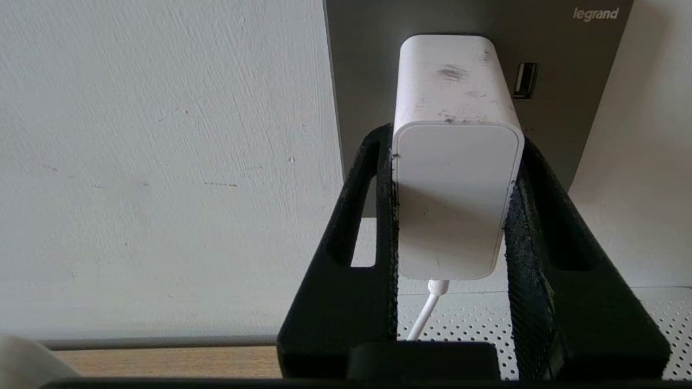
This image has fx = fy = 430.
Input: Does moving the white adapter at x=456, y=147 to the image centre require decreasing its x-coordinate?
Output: yes
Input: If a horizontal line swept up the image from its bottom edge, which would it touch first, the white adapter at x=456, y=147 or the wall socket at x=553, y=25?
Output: the white adapter
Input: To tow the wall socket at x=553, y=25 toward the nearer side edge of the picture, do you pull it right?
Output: yes
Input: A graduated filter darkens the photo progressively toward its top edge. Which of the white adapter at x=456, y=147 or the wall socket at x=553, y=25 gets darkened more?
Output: the wall socket
